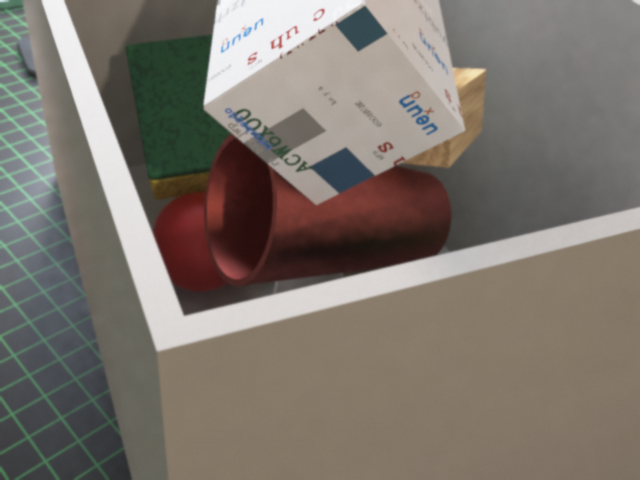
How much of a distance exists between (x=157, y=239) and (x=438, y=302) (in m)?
0.285

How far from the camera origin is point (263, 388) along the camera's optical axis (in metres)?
0.160

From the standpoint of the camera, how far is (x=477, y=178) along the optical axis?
1.496 feet

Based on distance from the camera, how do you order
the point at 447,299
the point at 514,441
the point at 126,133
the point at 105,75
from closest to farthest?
the point at 447,299 → the point at 514,441 → the point at 105,75 → the point at 126,133

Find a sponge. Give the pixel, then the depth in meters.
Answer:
[175, 113], 0.425 meters

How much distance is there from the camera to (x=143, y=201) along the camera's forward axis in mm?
516

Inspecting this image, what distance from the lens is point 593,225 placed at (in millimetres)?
183

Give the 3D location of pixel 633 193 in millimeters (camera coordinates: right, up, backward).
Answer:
(155, 23, -339)

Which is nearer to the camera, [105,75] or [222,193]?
[222,193]

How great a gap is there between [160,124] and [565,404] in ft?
0.943

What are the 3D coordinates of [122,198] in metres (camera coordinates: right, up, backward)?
(-0.050, 0.010, -0.173)

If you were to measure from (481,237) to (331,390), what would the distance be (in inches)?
12.34

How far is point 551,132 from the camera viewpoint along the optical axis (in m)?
0.384

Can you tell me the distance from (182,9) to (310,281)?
221 mm

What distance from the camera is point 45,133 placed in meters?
0.576

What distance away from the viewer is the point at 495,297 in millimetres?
177

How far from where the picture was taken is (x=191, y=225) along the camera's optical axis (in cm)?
41.1

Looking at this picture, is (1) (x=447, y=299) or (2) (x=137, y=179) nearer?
(1) (x=447, y=299)
